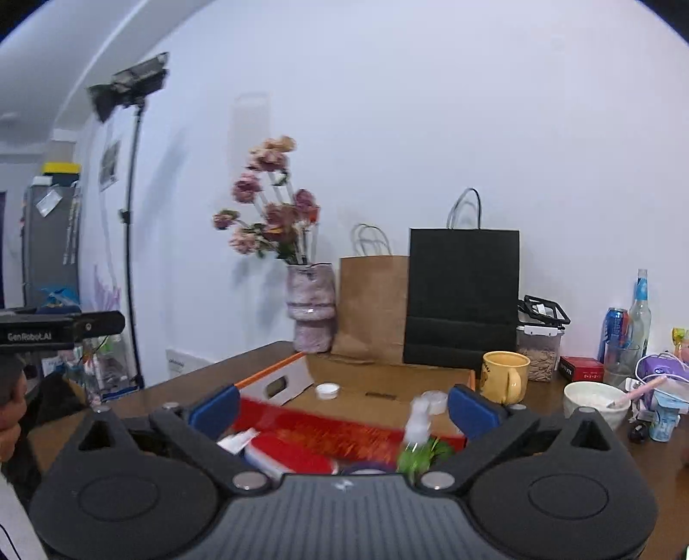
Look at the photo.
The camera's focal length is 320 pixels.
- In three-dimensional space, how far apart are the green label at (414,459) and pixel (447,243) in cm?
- 51.1 cm
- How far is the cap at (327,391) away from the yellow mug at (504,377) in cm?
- 32.2 cm
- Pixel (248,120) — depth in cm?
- 100.0 cm
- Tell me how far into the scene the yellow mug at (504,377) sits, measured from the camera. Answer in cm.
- 51.2 cm
